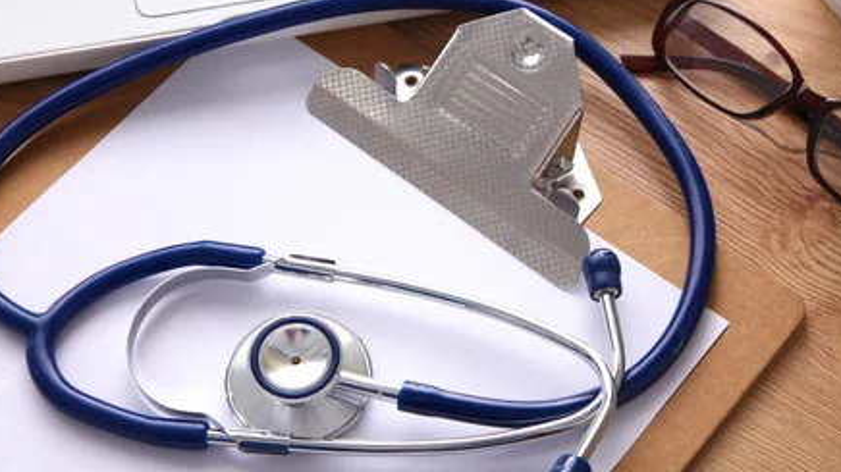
### Given 1000 millimetres, is the metal clipboard clip at pixel 483,133 nearer the camera than that? Answer yes or no.
Yes

### Given 300 millimetres, is the stethoscope chest piece at pixel 298,376 nearer the camera than that? Answer yes or no.
No

### Given 1400 millimetres, is the eyeglasses at pixel 836,128 nearer the camera than that? Answer yes or no.
Yes

### Given 1000 millimetres, is point 145,133 nearer the camera than that? Answer yes or no.
Yes

